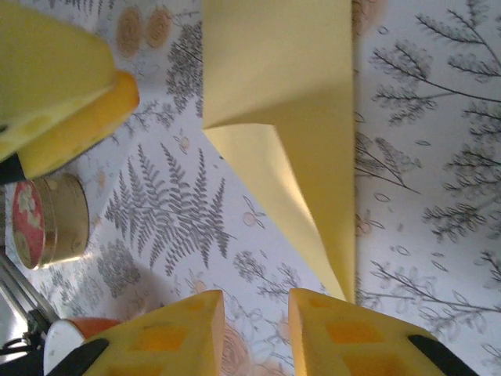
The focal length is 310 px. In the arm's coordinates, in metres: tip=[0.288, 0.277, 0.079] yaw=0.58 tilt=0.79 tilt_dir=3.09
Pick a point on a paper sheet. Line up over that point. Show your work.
Paper sheet: pixel (290, 102)
Going straight down, the gripper lands at: (342, 262)
Offset right in the image ≈ -0.026 m
Offset up in the image ≈ 0.079 m
Image right, in the arm's axes = (cos(yaw), sin(yaw)) = (cos(0.58), sin(0.58)) = (0.836, 0.548)
Image up, in the arm's axes = (-sin(yaw), cos(yaw)) = (-0.548, 0.836)
Move = offset right · image right + offset up · image up = -0.026 · (0.836, 0.548) + 0.079 · (-0.548, 0.836) = (-0.065, 0.052) m
Goal = tip + move = (0.288, 0.277) + (-0.065, 0.052) = (0.223, 0.329) m
Distance to move = √((-0.065)² + 0.052²) = 0.083 m
Lined up before the move (within 0.02 m)? 0.083 ≥ 0.02, so no
